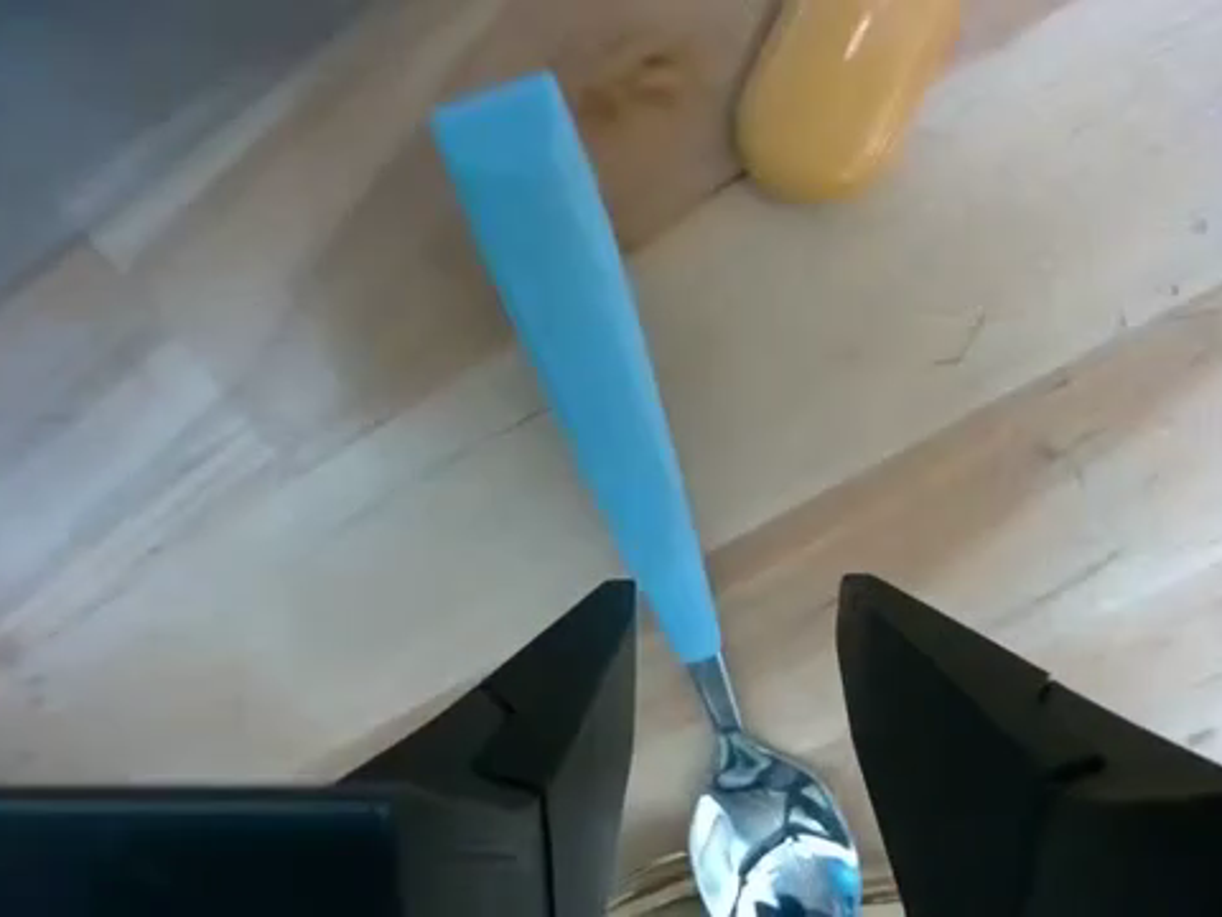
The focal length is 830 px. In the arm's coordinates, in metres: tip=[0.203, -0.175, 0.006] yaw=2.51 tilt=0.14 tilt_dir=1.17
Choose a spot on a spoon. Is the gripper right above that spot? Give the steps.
Spoon: at (770, 839)
Going straight down, the gripper lands at: (727, 524)
Offset right in the picture ≈ 0.008 m
Offset up in the picture ≈ -0.057 m
Picture right, in the arm's axes = (cos(yaw), sin(yaw)) = (cos(2.51), sin(2.51)) = (-0.807, 0.590)
Picture up, in the arm's axes = (-sin(yaw), cos(yaw)) = (-0.590, -0.807)
Move = offset right × picture right + offset up × picture up = 0.008 × (-0.807, 0.590) + (-0.057) × (-0.590, -0.807) = (0.027, 0.051) m
Goal = tip + move = (0.203, -0.175) + (0.027, 0.051) = (0.230, -0.124) m
Length of the move = √(0.027² + 0.051²) = 0.058 m
Lined up (within 0.02 m)? 0.058 ≥ 0.02, so no
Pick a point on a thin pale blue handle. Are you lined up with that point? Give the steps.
Thin pale blue handle: at (502, 131)
Going straight down, the gripper lands at: (727, 524)
Offset right in the picture ≈ -0.027 m
Offset up in the picture ≈ 0.059 m
Picture right, in the arm's axes = (cos(yaw), sin(yaw)) = (cos(2.51), sin(2.51)) = (-0.807, 0.590)
Picture up, in the arm's axes = (-sin(yaw), cos(yaw)) = (-0.590, -0.807)
Move = offset right × picture right + offset up × picture up = -0.027 × (-0.807, 0.590) + 0.059 × (-0.590, -0.807) = (-0.013, -0.064) m
Goal = tip + move = (0.203, -0.175) + (-0.013, -0.064) = (0.190, -0.239) m
Length of the move = √((-0.013)² + (-0.064)²) = 0.065 m
Lined up (within 0.02 m)? 0.065 ≥ 0.02, so no
